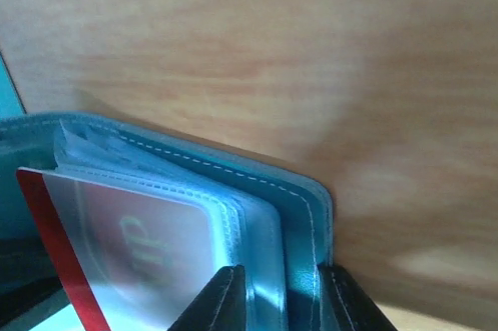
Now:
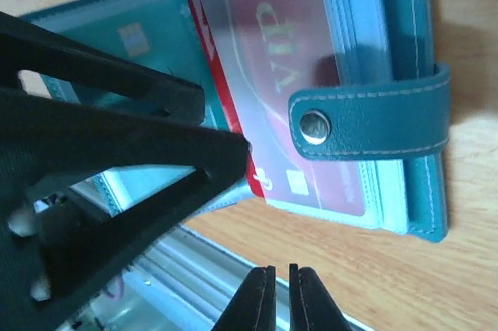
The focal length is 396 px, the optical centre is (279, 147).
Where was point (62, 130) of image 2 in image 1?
moved
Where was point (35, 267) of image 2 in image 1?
out of view
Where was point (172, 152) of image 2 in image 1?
moved
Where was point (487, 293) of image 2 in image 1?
out of view
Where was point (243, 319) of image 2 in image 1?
on the gripper
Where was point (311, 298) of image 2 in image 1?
on the gripper
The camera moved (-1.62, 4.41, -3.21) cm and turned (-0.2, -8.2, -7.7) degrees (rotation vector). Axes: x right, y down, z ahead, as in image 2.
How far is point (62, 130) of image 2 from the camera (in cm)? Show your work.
Same point in image 1: it moved, so can't triangulate
Estimated depth ≈ 8.2 cm
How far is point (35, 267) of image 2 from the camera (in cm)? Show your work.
Same point in image 1: out of view, so can't triangulate
Estimated depth ≈ 9.3 cm
